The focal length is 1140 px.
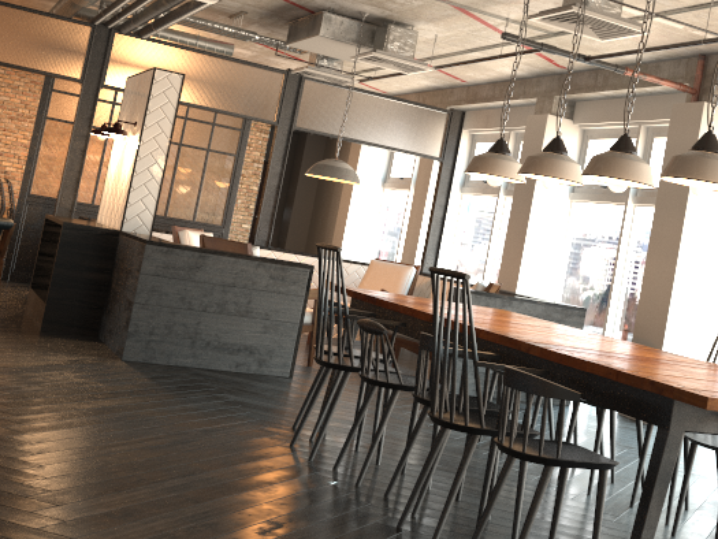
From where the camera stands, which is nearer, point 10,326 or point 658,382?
point 658,382

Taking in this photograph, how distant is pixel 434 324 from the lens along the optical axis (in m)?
4.53

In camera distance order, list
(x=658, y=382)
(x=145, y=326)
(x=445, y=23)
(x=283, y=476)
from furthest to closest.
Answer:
(x=445, y=23) → (x=145, y=326) → (x=283, y=476) → (x=658, y=382)

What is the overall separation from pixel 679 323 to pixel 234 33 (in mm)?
5489

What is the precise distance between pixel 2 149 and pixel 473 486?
40.5 ft

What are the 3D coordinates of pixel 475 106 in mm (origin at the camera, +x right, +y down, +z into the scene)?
(1398, -1964, 13648)

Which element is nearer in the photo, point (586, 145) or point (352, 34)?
point (352, 34)

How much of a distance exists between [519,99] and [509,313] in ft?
19.6

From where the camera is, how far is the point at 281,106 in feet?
41.7

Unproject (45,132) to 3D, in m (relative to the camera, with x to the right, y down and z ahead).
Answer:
(-3.24, -1.49, 13.04)

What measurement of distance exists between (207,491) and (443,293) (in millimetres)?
1245

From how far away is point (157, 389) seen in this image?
7237mm

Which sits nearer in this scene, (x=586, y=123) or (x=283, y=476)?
(x=283, y=476)

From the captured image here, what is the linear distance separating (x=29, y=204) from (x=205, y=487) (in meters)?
8.79

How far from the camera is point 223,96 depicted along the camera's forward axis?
12.5m

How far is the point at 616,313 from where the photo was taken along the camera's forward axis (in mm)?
10668

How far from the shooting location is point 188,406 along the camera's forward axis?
22.2 ft

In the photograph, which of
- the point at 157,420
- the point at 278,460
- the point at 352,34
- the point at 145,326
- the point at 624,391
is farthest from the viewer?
the point at 352,34

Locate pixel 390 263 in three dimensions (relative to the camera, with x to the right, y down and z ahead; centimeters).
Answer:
(35, -7, 1177)

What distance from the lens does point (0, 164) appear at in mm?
16518

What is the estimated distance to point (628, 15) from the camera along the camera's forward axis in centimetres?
834

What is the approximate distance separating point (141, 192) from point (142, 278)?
131 cm

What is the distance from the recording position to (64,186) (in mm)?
12125
